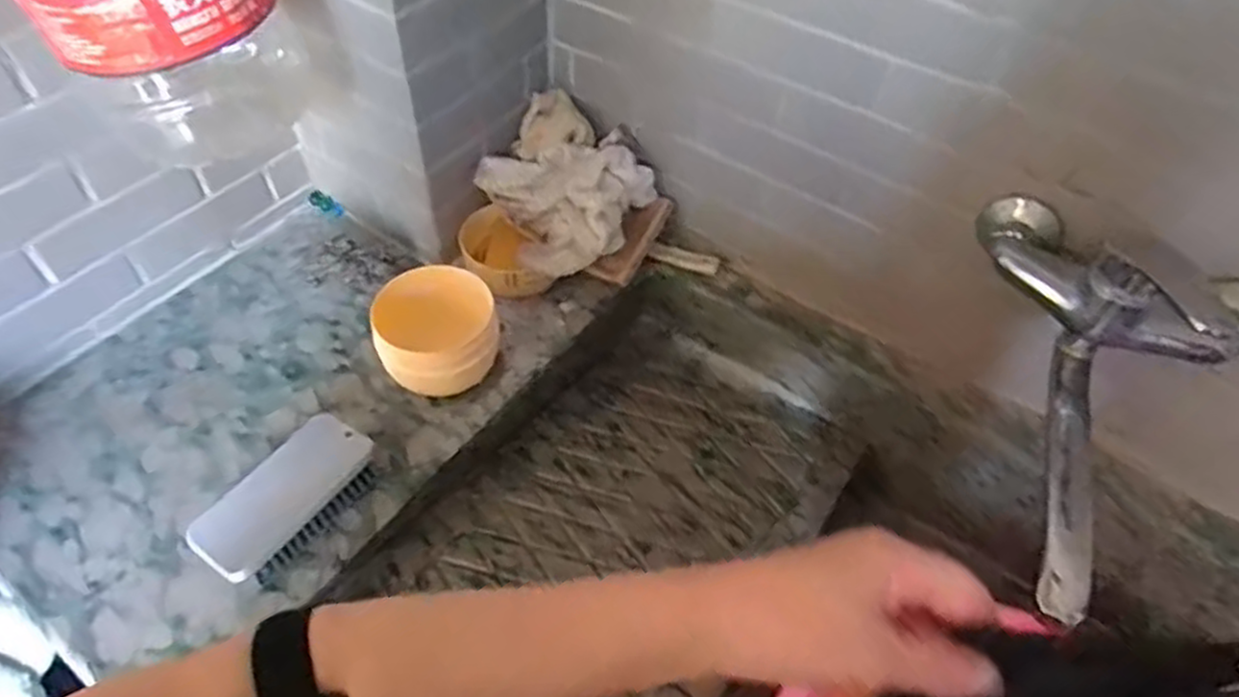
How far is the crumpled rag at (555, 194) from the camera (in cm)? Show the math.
Edges: (625, 137), (521, 265)
Real span parallel to the image plane ≈ 16.1 cm
Span in the image = √((625 − 521)² + (265 − 137)²) = 165 px
Focal length ≈ 760 px
Depth = focal length × real span ÷ span in the image = 760 × 16.1 ÷ 165 = 74.2 cm
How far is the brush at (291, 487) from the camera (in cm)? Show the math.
Edges: (211, 568), (365, 435)
Real span parallel to the image plane ≈ 15.4 cm
Span in the image = √((365 − 211)² + (568 − 435)²) = 203 px
Depth = focal length × real span ÷ span in the image = 760 × 15.4 ÷ 203 = 57.7 cm
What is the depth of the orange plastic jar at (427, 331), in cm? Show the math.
Edges: (434, 265), (434, 397)
Real span parallel to the image plane ≈ 11.6 cm
Span in the image = 397 − 265 = 132 px
Depth = focal length × real span ÷ span in the image = 760 × 11.6 ÷ 132 = 66.8 cm
